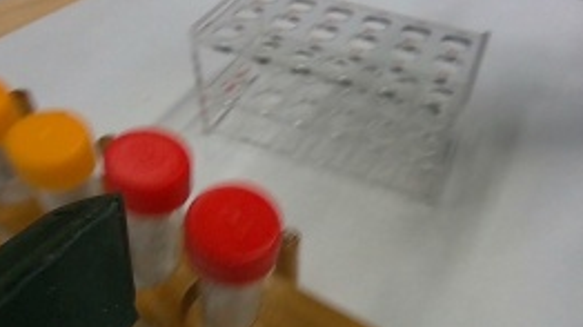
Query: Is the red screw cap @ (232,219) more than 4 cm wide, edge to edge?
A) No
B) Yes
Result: A)
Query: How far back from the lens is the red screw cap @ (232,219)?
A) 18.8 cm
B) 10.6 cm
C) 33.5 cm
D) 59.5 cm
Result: B)
